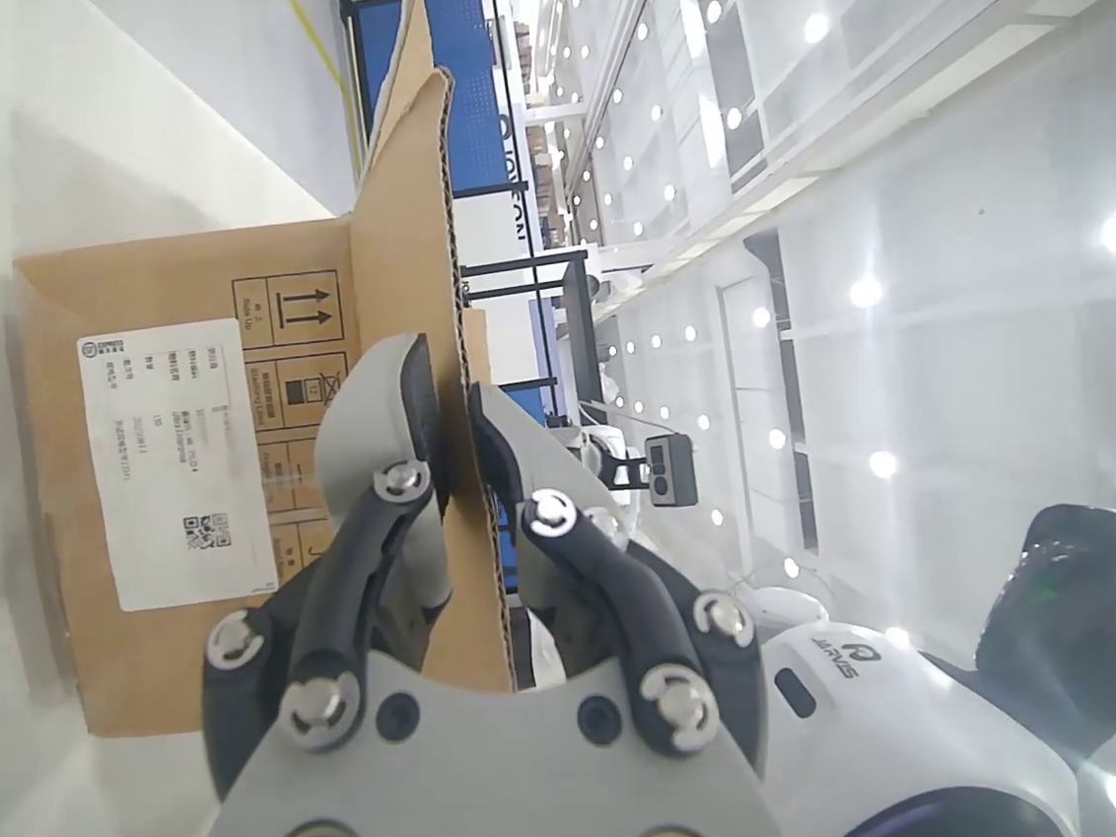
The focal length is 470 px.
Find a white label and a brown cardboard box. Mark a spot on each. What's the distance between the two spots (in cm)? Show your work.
White label: at (163, 392), depth ~ 21.2 cm
Brown cardboard box: at (308, 295), depth ~ 22.2 cm
Offset across the image ~ 7.9 cm
Depth offset = 22.2 - 21.2 = 1.0 cm
Total distance = sqrt(offset across the image**2 + depth offset**2) = sqrt(7.9**2 + 1.0**2) = 8.0 cm
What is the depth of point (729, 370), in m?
5.960
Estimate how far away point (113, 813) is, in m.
0.238
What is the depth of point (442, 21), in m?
3.180
